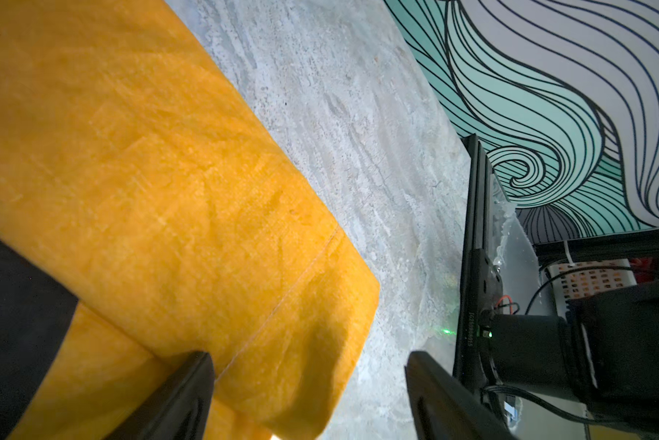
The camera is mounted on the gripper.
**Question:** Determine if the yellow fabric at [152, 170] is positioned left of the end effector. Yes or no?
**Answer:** yes

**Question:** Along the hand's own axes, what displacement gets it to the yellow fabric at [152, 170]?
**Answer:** left by 61 millimeters, up by 61 millimeters and forward by 31 millimeters

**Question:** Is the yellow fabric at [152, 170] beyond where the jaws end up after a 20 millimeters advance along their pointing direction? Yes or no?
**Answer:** yes

